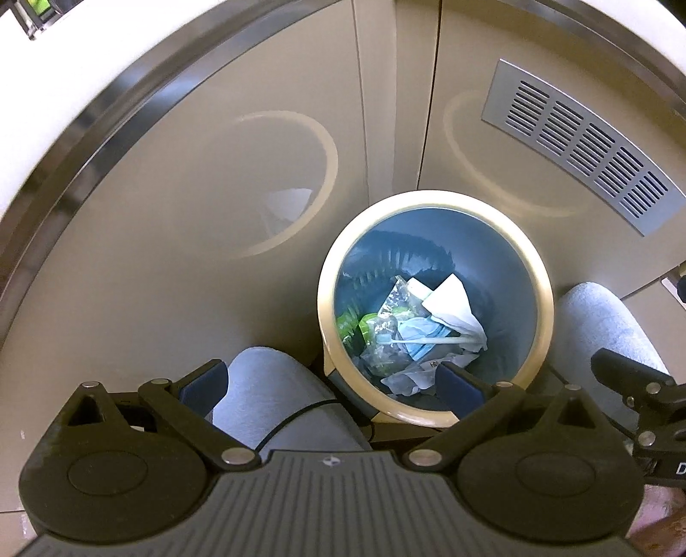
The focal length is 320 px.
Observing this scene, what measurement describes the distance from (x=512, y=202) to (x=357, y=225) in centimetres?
21.4

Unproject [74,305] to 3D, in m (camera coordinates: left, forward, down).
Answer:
(0.157, 0.147, 0.012)

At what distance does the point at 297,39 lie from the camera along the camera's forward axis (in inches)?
6.82

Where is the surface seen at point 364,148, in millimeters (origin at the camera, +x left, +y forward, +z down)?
(-36, 361, -165)

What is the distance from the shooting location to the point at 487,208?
1.253ft

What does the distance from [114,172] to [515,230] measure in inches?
16.84

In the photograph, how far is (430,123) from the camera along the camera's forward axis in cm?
35.3

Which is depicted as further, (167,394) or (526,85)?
(526,85)

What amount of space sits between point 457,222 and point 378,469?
0.426 metres

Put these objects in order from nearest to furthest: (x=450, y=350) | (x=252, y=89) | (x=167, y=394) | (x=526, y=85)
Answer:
1. (x=167, y=394)
2. (x=252, y=89)
3. (x=526, y=85)
4. (x=450, y=350)

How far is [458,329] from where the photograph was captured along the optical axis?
0.510m

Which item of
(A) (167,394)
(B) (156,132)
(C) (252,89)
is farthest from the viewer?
(C) (252,89)

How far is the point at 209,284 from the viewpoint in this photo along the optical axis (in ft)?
0.871

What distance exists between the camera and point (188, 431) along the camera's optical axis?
6.6 centimetres

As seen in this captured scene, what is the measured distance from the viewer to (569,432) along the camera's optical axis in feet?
0.186

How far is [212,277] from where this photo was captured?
0.856ft

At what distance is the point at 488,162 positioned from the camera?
344mm

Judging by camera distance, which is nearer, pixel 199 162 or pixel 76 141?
pixel 76 141

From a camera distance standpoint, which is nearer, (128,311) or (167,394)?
(167,394)

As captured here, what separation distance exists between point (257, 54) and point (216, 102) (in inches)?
1.62

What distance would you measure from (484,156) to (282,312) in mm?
336

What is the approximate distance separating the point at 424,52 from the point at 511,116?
11.4 cm

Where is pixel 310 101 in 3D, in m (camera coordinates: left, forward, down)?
(0.020, 0.232, -0.151)
